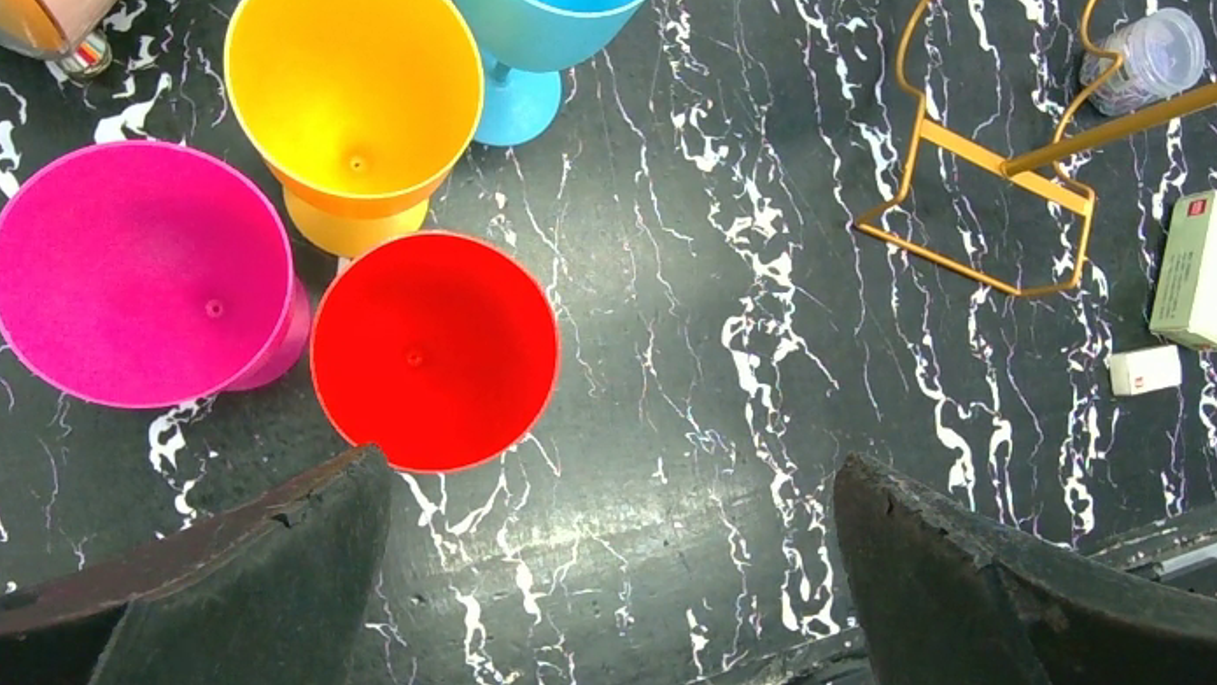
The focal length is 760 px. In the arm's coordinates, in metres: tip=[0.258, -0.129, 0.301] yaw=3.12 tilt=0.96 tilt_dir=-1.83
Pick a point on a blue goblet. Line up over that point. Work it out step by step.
Blue goblet: pixel (524, 2)
Going straight down, the gripper lands at: (497, 435)
Error right in the image ≈ 0.007 m
Error up in the image ≈ 0.155 m
Image right, in the arm's axes = (cos(yaw), sin(yaw)) = (cos(3.12), sin(3.12)) = (-1.000, 0.022)
Image up, in the arm's axes = (-sin(yaw), cos(yaw)) = (-0.022, -1.000)
Move = error right * image right + error up * image up = 0.007 * (-1.000, 0.022) + 0.155 * (-0.022, -1.000) = (-0.010, -0.155) m
Target = tip + move = (0.258, -0.129) + (-0.010, -0.155) = (0.248, -0.284) m
Length of the move = sqrt((-0.010)^2 + (-0.155)^2) = 0.155 m
Lined up before moving (within 0.02 m)? 0.155 >= 0.02, so no
